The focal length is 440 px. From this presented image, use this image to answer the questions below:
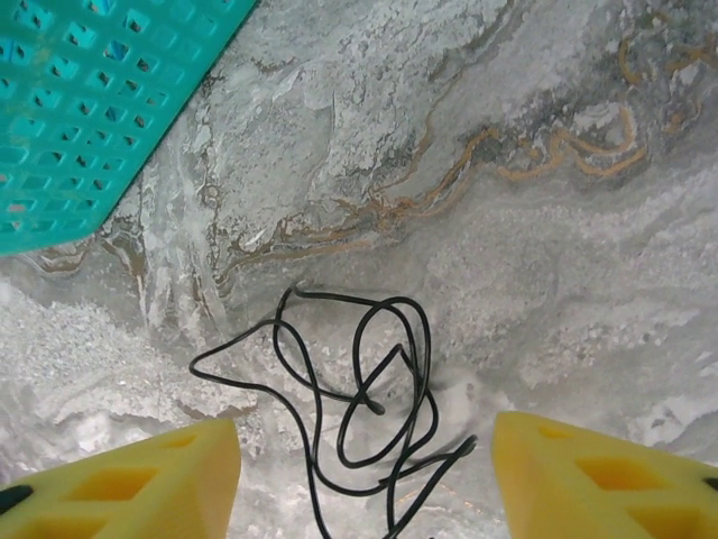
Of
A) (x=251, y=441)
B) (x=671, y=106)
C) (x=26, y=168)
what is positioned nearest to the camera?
(x=671, y=106)

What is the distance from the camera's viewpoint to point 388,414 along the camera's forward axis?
0.477 feet

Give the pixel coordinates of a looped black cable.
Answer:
(362, 395)

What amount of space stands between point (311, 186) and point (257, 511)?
0.404 ft

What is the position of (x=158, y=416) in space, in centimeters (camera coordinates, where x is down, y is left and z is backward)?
(6.2, 8.6, -18.5)

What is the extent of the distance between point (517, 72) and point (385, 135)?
1.76 inches

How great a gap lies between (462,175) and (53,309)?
203mm

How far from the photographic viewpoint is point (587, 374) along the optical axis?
0.123m

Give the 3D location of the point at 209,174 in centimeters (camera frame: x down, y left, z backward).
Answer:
(-3.8, 6.1, -17.6)

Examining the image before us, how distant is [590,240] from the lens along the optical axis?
0.123 m

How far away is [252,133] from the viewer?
0.168m

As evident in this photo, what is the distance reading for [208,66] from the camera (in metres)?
0.170

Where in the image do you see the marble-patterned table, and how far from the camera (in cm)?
(504, 225), 13.2 cm

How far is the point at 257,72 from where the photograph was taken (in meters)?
0.168

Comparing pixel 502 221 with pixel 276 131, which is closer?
pixel 502 221

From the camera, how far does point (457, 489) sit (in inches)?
5.36

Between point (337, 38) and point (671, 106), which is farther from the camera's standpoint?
point (337, 38)

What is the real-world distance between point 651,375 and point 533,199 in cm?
5.8

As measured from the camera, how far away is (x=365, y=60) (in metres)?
0.151
